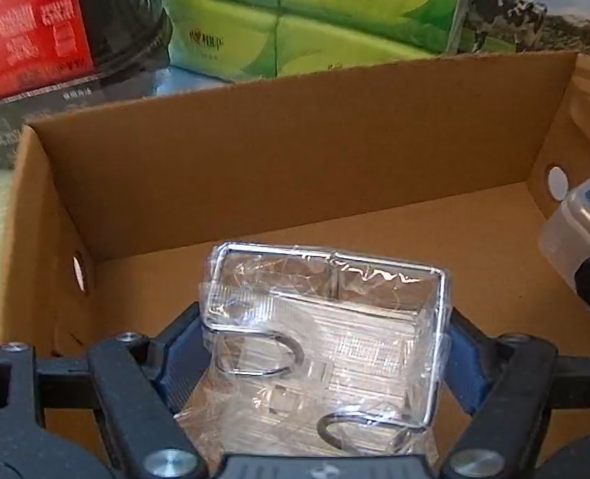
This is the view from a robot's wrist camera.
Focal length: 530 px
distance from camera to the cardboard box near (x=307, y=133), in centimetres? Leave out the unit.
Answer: 29.0
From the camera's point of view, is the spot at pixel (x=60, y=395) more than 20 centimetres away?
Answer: no
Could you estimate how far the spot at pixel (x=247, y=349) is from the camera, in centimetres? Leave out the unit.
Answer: 13.6
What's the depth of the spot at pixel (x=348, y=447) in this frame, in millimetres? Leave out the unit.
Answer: 129
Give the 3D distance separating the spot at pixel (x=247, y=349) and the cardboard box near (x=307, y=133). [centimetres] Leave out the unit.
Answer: 17.9
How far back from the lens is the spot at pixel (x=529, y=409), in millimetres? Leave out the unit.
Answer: 73
